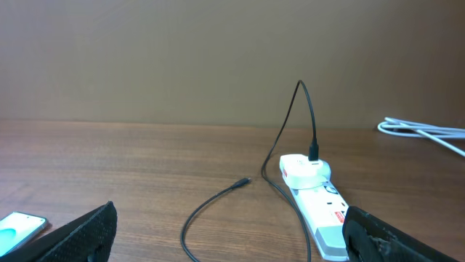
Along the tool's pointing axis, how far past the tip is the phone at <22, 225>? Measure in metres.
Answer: I'd say 0.171 m.
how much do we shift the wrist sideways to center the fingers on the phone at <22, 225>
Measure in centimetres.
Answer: Best guess: 29.6 cm to the left.
